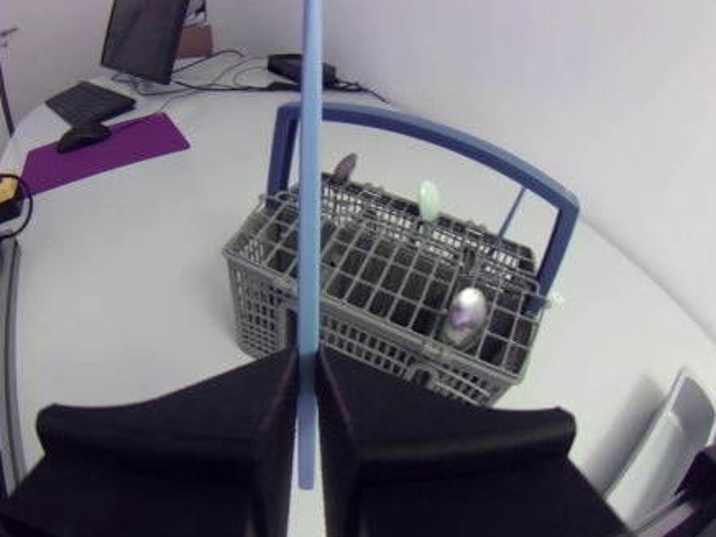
Operator: ok so the silver spoon located at [463, 314] and the slim blue utensil located at [311, 176], which one is further away from the camera in this shot
Robot: The silver spoon is further.
Operator: What distance separates the silver spoon located at [463, 314] from the slim blue utensil located at [311, 176]?
Robot: 14.0 centimetres or so.
Operator: Camera distance of point [519, 312]?
Robot: 22.9 centimetres, roughly.
